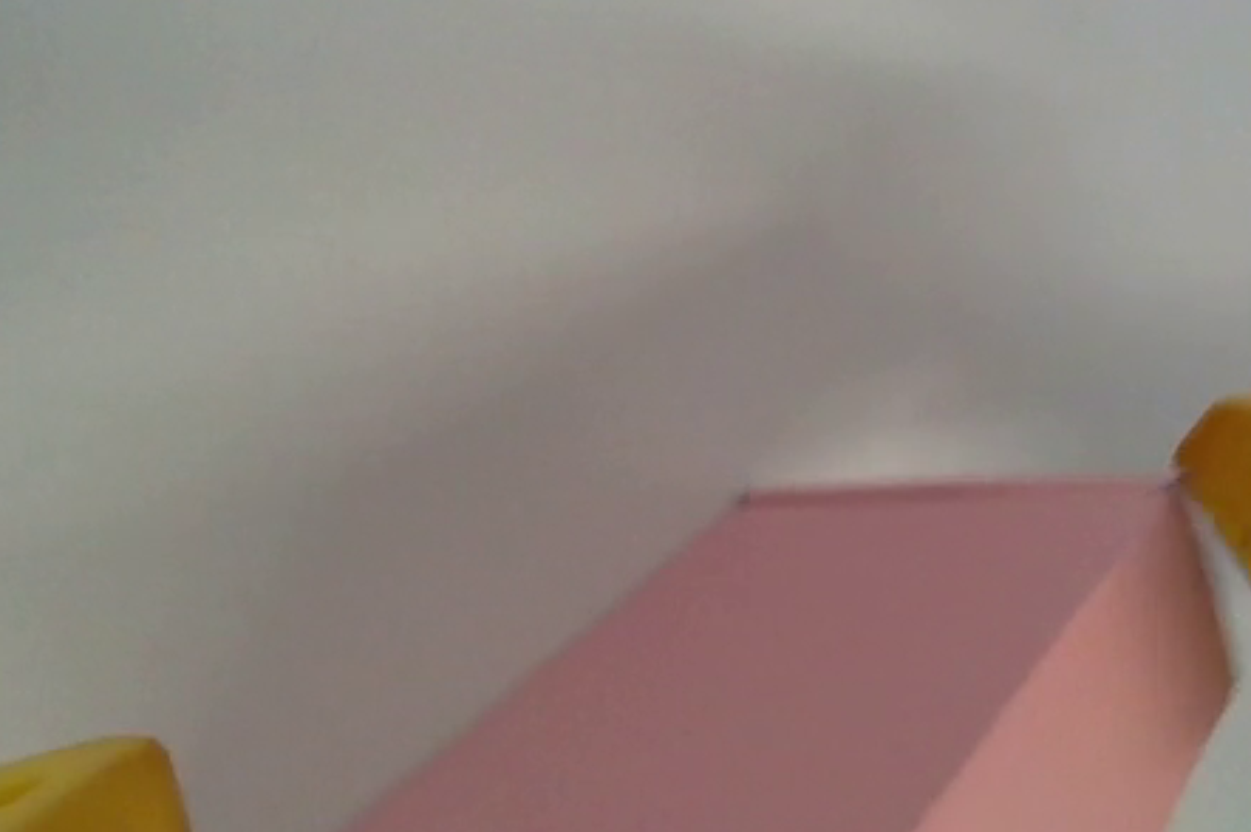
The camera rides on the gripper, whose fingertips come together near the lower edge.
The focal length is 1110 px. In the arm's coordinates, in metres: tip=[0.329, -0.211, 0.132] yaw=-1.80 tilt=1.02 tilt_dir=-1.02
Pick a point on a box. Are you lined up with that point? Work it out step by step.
Box: pixel (779, 785)
Spot straight below the gripper: (199, 706)
Error right in the image: about 0.048 m
Error up in the image: about -0.008 m
Image right, in the arm's axes = (cos(yaw), sin(yaw)) = (cos(-1.80), sin(-1.80)) = (-0.227, -0.974)
Image up, in the arm's axes = (-sin(yaw), cos(yaw)) = (0.974, -0.227)
Move = error right * image right + error up * image up = 0.048 * (-0.227, -0.974) + (-0.008) * (0.974, -0.227) = (-0.019, -0.045) m
Goal = tip + move = (0.329, -0.211) + (-0.019, -0.045) = (0.310, -0.256) m
Length of the move = sqrt((-0.019)^2 + (-0.045)^2) = 0.049 m
Lined up (within 0.02 m)? 0.049 >= 0.02, so no
